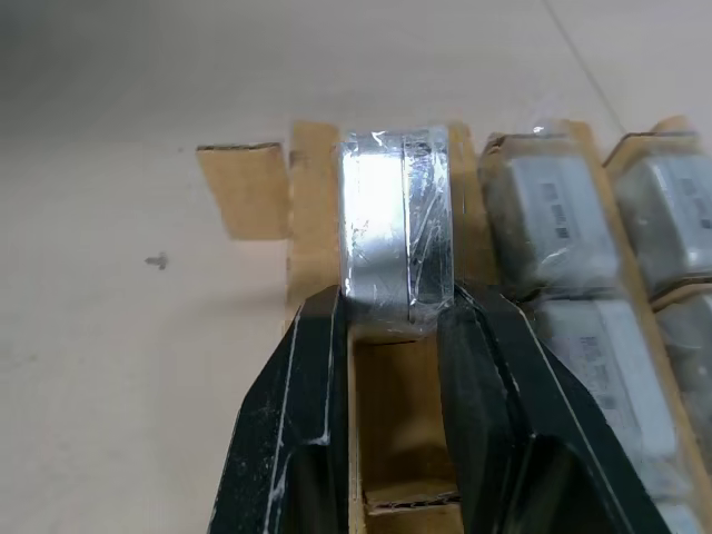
**Question:** Distance between the point at (603, 196) and the point at (167, 269) please
I need it in inches. Tell me briefly.
**Answer:** 6 in or so.

**Question:** Range to the point at (502, 213) in inches? Tell me briefly.
**Answer:** 5 in from the camera.

**Question:** How much distance separates the camera from the point at (673, 501) in inches? Tell me briefly.
**Answer:** Looks like 4 in.

**Question:** What distance is the point at (603, 196) from the camera at in inches? Tell me briefly.
**Answer:** Close to 5 in.

**Question:** What depth does the camera see the point at (167, 269) at in inches? Tell me briefly.
**Answer:** 6 in or so.

**Question:** Estimate the true distance between the point at (673, 501) and the point at (530, 22). I need it in inches. Tell me briefly.
**Answer:** About 9 in, straight-line.

**Question:** Depth reading at the point at (686, 372) in inches? Tell me briefly.
**Answer:** I'd say 5 in.

